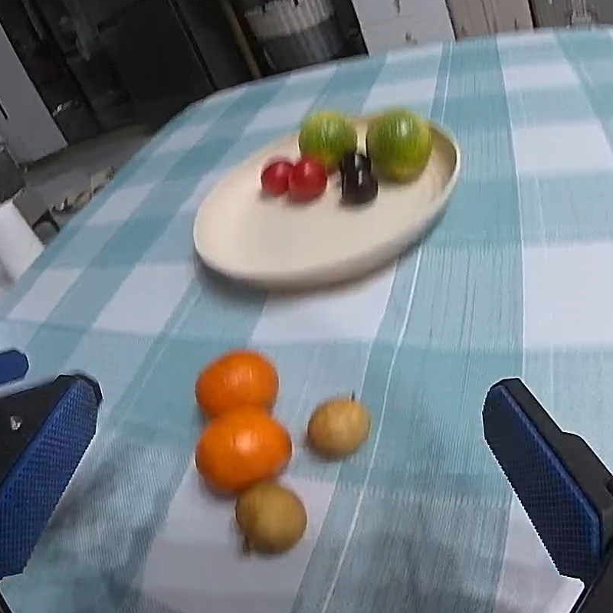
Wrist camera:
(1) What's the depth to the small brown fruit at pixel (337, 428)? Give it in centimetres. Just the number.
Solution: 19.9
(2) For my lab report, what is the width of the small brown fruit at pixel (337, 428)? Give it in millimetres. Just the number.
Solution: 28
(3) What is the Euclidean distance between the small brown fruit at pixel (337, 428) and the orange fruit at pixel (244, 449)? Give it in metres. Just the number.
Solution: 0.043
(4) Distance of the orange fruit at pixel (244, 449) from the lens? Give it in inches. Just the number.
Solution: 7.4
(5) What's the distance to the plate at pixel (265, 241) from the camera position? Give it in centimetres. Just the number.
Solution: 37.2
